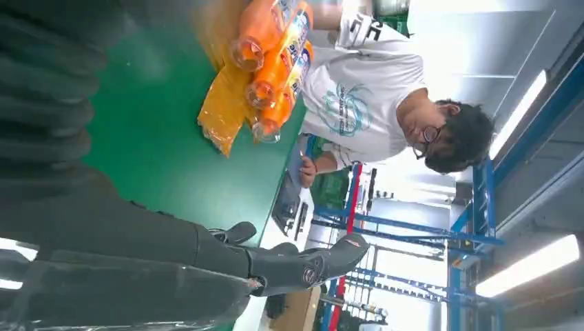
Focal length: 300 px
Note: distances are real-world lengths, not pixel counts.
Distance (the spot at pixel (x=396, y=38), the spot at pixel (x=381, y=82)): 14 cm
